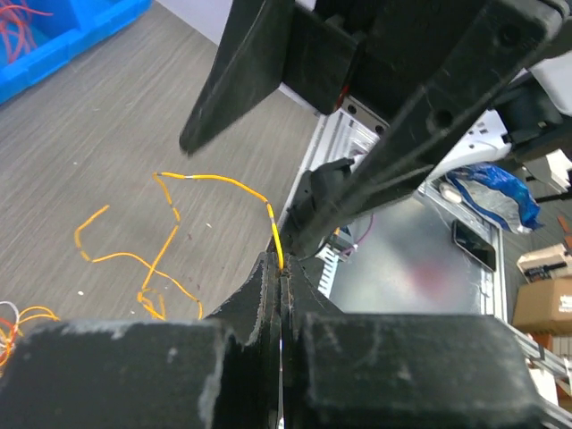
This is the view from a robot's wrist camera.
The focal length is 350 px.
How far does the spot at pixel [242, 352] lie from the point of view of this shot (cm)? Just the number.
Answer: 4.4
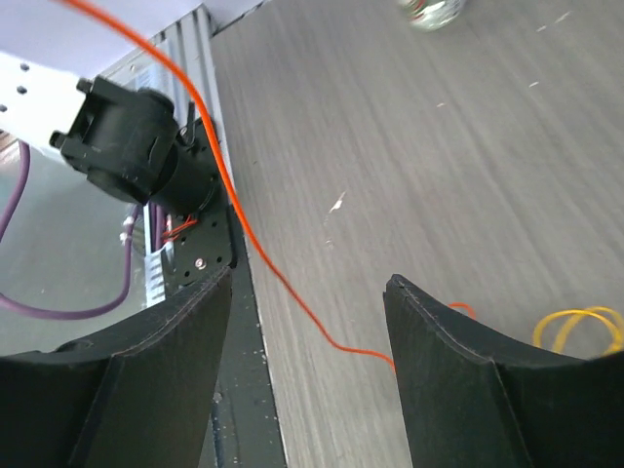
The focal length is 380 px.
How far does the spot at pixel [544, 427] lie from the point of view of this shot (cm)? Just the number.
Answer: 5.3
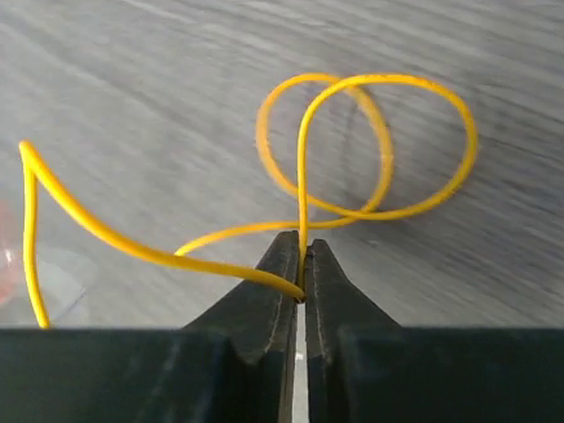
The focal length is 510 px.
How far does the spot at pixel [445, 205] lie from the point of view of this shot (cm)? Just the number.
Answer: 13.1
